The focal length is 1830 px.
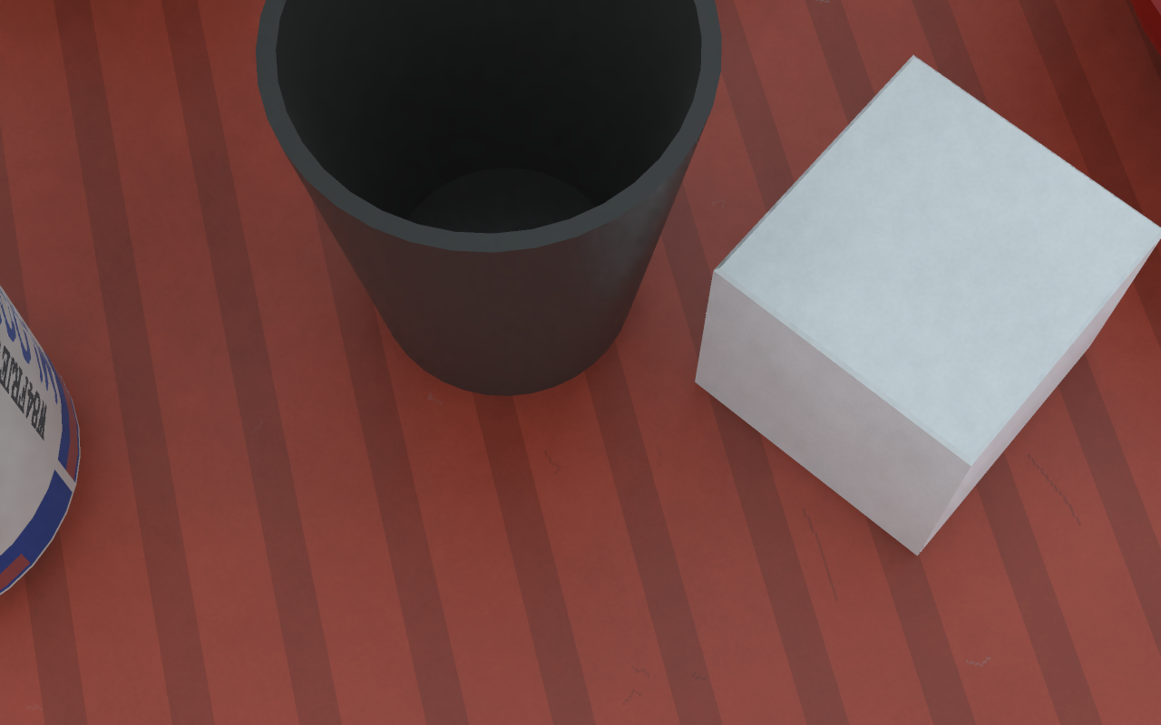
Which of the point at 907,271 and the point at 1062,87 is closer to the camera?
the point at 907,271

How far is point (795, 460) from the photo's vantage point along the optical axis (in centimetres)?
33.2

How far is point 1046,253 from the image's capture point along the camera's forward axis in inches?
11.61

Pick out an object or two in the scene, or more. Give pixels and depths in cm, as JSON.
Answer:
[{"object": "cup", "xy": [492, 162], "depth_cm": 34.9}]

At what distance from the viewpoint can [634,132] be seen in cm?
31.8

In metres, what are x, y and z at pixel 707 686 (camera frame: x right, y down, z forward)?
(0.022, 0.056, 0.316)

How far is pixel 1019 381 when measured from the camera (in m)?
0.286

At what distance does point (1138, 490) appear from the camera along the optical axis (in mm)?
330

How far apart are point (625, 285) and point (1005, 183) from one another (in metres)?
0.064

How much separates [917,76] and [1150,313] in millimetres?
73

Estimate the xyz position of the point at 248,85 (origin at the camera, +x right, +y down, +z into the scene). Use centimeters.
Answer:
(-6.6, -5.5, 36.2)

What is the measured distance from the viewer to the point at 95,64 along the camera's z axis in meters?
0.364

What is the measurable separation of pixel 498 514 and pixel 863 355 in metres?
0.077

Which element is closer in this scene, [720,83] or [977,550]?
[977,550]

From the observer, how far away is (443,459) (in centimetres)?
33.2

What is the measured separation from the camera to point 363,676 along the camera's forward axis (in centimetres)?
31.6

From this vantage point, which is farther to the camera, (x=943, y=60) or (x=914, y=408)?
(x=943, y=60)
